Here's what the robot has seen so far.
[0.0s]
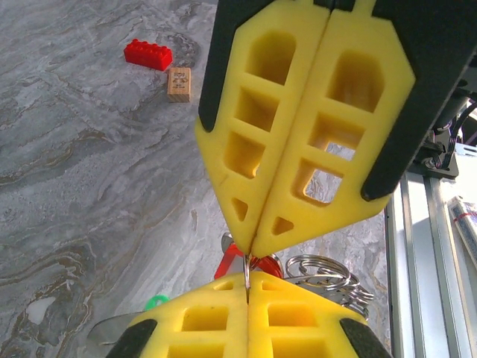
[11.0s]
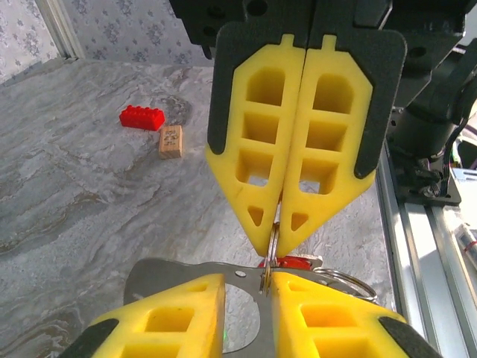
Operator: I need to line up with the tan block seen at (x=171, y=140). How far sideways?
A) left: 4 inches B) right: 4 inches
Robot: A
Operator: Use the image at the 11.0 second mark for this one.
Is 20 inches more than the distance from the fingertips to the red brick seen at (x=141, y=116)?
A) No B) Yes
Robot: B
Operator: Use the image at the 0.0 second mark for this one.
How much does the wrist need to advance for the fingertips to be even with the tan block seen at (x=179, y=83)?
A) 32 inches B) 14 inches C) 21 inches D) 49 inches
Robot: B
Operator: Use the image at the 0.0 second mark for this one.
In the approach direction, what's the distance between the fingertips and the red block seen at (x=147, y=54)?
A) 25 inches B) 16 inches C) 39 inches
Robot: B
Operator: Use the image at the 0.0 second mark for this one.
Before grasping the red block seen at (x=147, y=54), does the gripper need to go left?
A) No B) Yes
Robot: B
